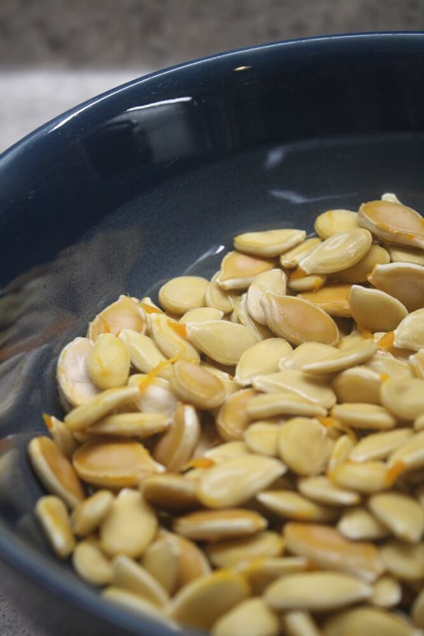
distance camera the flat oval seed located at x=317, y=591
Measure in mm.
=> ~184 mm
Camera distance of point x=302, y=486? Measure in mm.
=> ~204 mm
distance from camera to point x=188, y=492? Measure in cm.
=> ~20.3 cm
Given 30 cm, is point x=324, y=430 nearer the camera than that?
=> yes
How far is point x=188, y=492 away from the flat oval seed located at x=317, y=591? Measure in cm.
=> ~3.2 cm
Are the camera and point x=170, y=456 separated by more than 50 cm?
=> no
